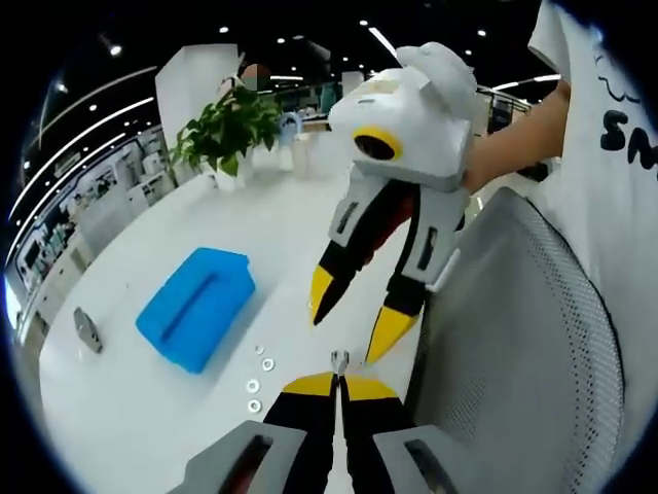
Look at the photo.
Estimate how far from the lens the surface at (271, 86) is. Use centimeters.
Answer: 374.0
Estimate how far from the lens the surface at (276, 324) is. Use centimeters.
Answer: 25.6
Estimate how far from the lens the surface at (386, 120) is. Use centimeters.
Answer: 7.9
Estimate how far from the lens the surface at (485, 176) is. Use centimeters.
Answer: 13.8
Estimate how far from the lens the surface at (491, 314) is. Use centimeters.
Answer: 16.8
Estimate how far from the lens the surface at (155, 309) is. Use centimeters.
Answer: 22.4
